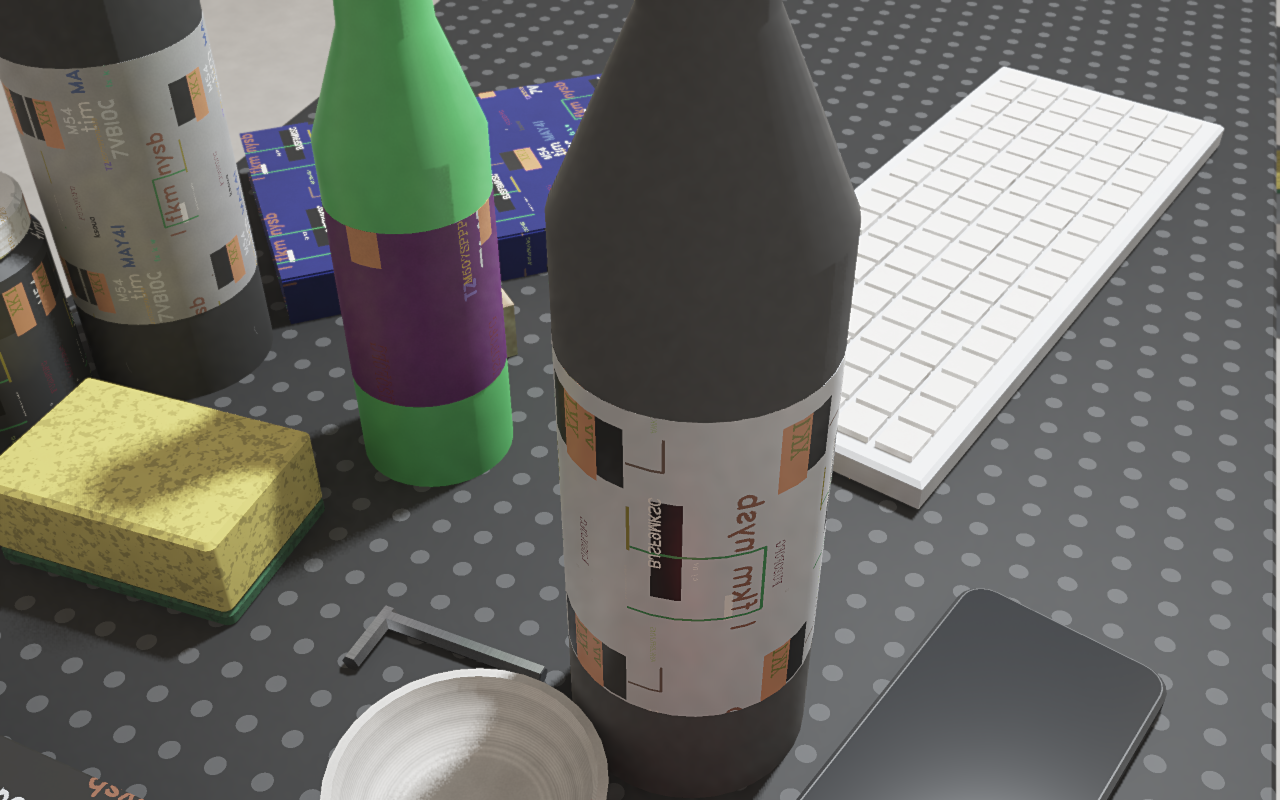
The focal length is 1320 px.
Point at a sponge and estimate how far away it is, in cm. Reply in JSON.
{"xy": [158, 499], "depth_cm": 45.2}
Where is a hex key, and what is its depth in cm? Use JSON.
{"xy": [439, 641], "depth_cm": 44.8}
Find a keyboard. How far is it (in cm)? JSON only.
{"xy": [991, 261], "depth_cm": 60.7}
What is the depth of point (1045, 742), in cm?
41.0
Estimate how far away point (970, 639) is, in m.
0.443
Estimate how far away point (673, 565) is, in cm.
34.1
